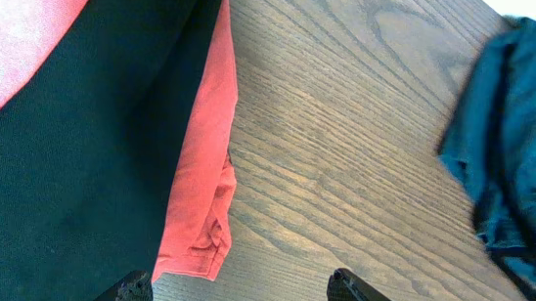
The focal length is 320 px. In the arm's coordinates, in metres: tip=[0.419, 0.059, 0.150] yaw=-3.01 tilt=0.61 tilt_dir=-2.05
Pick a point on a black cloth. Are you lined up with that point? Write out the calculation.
Black cloth: pixel (48, 187)
Where the gripper would land if lowered vertically: (165, 225)
Gap right in the image ≈ -0.072 m
Gap up in the image ≈ 0.028 m
Image right, in the arm's axes = (cos(yaw), sin(yaw)) = (cos(-3.01), sin(-3.01)) = (-0.991, -0.131)
Image up, in the arm's axes = (-sin(yaw), cos(yaw)) = (0.131, -0.991)
Move = gap right × image right + gap up × image up = -0.072 × (-0.991, -0.131) + 0.028 × (0.131, -0.991) = (0.075, -0.018) m
Target = tip + move = (0.419, 0.059) + (0.075, -0.018) = (0.494, 0.041) m
Distance to move = √(0.075² + (-0.018)²) = 0.077 m
Lined up (within 0.02 m)? 0.077 ≥ 0.02, so no
